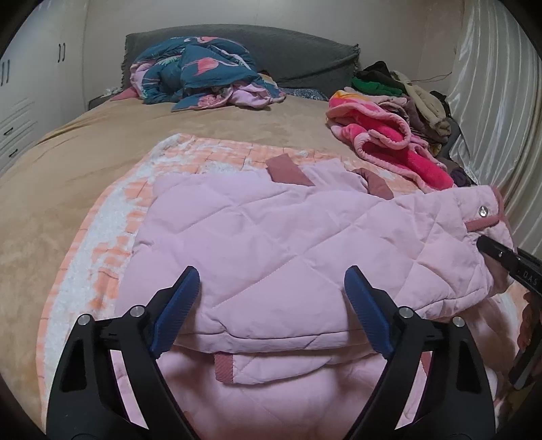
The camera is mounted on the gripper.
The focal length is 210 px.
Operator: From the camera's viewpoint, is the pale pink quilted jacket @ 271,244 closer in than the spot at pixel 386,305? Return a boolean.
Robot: false
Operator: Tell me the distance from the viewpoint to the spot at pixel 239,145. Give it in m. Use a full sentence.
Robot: The scene depth at the spot at pixel 239,145 is 0.483 meters.
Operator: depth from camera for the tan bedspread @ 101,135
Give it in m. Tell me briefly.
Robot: The scene depth at the tan bedspread @ 101,135 is 0.517 meters.
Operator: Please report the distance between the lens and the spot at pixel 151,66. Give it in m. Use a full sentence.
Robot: The distance between the lens and the spot at pixel 151,66 is 0.882 meters.
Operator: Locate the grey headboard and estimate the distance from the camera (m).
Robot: 305,57, 1.389 meters
